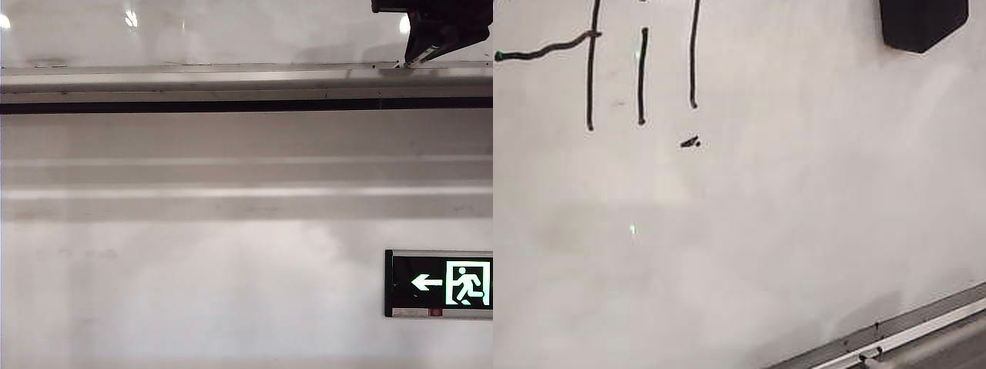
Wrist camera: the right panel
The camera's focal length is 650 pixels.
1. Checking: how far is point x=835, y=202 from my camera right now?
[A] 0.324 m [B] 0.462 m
B
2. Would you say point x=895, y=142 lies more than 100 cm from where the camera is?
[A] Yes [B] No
B
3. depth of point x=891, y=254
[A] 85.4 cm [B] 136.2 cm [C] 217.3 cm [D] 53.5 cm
D
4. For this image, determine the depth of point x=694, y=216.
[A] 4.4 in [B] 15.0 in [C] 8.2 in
B
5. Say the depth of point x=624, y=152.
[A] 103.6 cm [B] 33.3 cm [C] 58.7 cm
B
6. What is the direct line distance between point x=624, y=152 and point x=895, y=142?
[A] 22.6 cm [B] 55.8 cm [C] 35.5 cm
A
